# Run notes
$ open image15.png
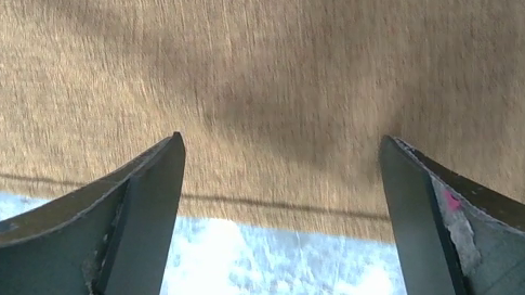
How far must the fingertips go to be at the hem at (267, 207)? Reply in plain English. Distance from the fingertips to the hem at (267, 207): 4.1 centimetres.
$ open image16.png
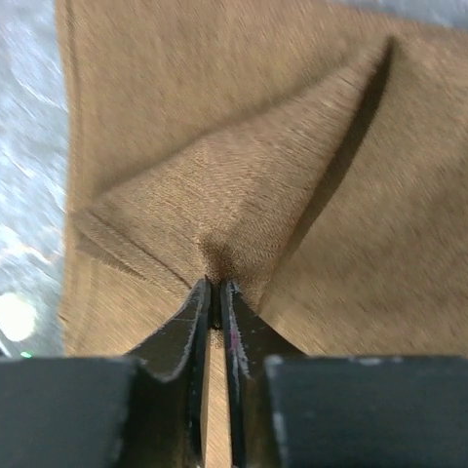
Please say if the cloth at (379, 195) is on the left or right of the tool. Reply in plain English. To grasp the cloth at (379, 195), the jaws have to slide right.
